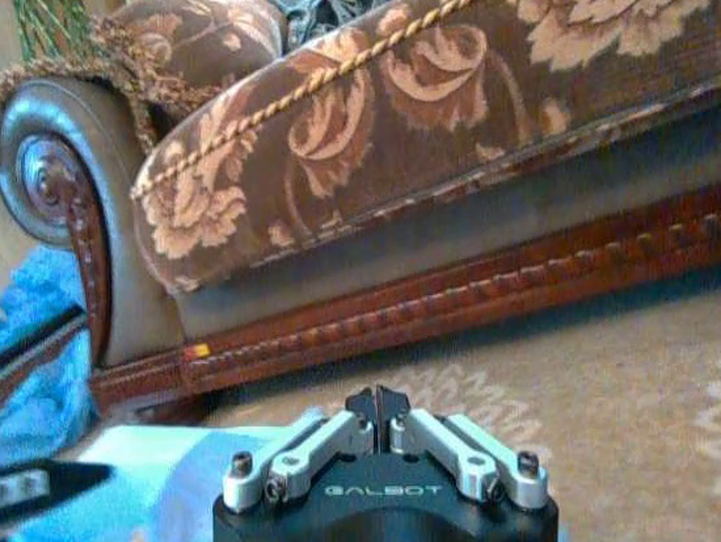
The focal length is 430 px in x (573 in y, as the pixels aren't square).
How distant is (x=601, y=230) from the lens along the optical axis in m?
0.637

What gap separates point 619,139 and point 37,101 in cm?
95.9

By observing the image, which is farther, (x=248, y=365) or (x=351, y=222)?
(x=248, y=365)

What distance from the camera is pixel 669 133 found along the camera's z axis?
590 millimetres

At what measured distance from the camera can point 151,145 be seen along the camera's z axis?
78.9 cm

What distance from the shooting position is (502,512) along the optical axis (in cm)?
12.3

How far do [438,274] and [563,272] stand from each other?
0.610ft

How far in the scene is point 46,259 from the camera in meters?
1.298

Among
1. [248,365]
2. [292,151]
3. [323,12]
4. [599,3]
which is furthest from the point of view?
[323,12]

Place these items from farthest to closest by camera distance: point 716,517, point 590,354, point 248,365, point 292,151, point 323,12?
point 323,12, point 248,365, point 590,354, point 292,151, point 716,517

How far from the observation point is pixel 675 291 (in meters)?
0.725

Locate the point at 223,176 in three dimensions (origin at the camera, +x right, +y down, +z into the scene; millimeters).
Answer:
(-211, -109, 647)

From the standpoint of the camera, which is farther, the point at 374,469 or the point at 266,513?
the point at 374,469

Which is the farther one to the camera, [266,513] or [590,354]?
[590,354]

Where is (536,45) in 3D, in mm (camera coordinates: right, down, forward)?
(211, -204, 516)

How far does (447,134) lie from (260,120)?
272mm

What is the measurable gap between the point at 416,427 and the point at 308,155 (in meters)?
0.485

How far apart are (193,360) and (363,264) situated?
38.2 centimetres

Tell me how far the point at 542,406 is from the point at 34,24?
1950 millimetres

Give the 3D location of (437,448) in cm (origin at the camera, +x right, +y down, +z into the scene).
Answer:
(2.7, 4.7, 15.2)

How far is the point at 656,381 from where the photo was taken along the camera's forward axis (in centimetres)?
60.1

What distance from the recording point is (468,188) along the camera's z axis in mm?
588

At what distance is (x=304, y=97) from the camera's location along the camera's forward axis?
0.604 metres
